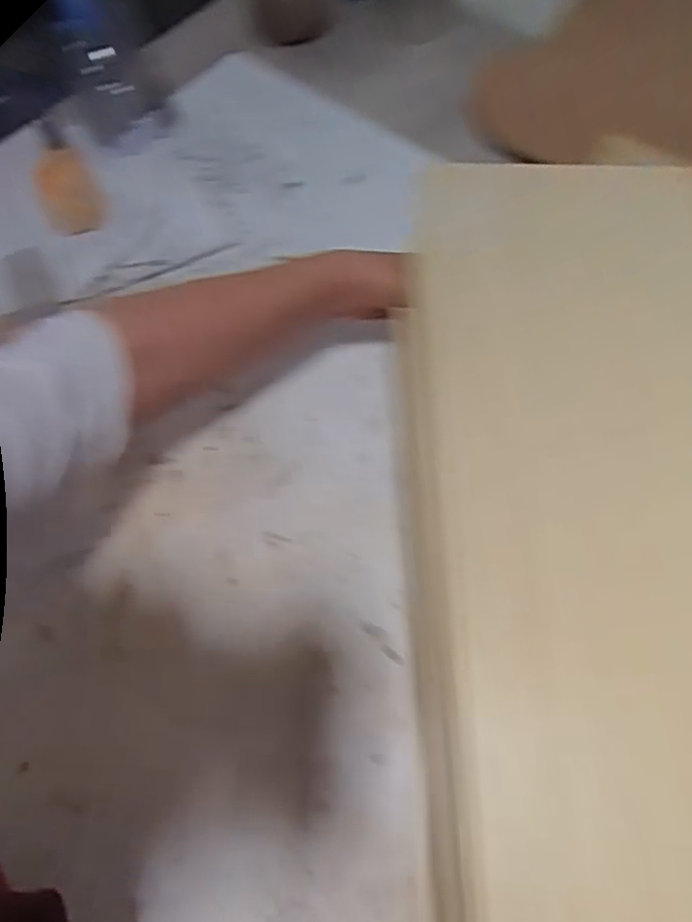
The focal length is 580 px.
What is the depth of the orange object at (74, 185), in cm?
57.6
